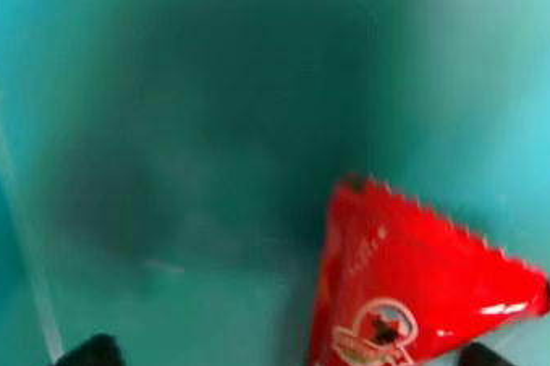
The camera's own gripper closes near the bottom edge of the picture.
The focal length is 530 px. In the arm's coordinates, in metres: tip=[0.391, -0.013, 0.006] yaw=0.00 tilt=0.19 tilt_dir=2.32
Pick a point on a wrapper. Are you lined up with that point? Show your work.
Wrapper: pixel (400, 313)
Where the gripper would land: (294, 319)
Gap right in the picture ≈ 0.018 m
Gap up in the picture ≈ 0.019 m
Picture right, in the arm's axes = (cos(yaw), sin(yaw)) = (cos(0.00), sin(0.00)) = (1.000, 0.000)
Picture up, in the arm's axes = (-sin(yaw), cos(yaw)) = (0.000, 1.000)
Move = gap right × picture right + gap up × picture up = 0.018 × (1.000, 0.000) + 0.019 × (0.000, 1.000) = (0.018, 0.019) m
Goal = tip + move = (0.391, -0.013) + (0.018, 0.019) = (0.409, 0.006) m
Distance to move = √(0.018² + 0.019²) = 0.026 m
Lined up (within 0.02 m)? 0.026 ≥ 0.02, so no
